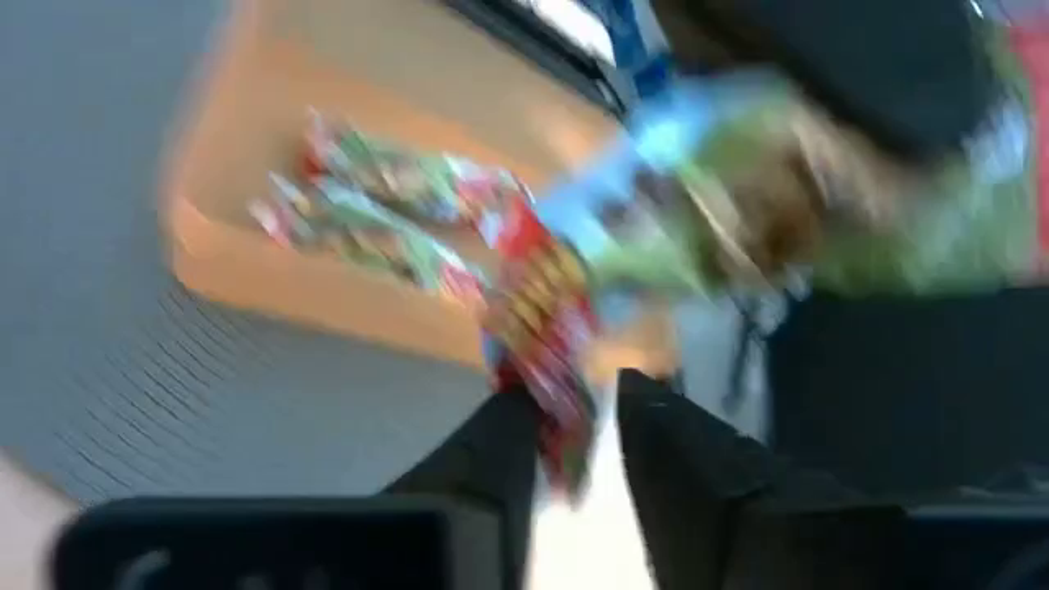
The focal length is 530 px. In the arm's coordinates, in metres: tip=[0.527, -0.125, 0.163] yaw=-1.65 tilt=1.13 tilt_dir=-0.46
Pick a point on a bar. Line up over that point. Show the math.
Bar: pixel (549, 335)
Where the gripper would land: (318, 522)
Gap right in the image ≈ -0.014 m, after correcting for the viewing angle (in raw pixels, the point is right of the landing spot)
Gap up in the image ≈ 0.003 m
Image right, in the arm's axes = (cos(yaw), sin(yaw)) = (cos(-1.65), sin(-1.65)) = (-0.079, -0.997)
Image up, in the arm's axes = (-sin(yaw), cos(yaw)) = (0.997, -0.079)
Move = gap right · image right + gap up · image up = -0.014 · (-0.079, -0.997) + 0.003 · (0.997, -0.079) = (0.004, 0.014) m
Goal = tip + move = (0.527, -0.125) + (0.004, 0.014) = (0.531, -0.111) m
Length of the move = √(0.004² + 0.014²) = 0.015 m
Lined up before the move (within 0.02 m)? 0.015 < 0.02, so yes
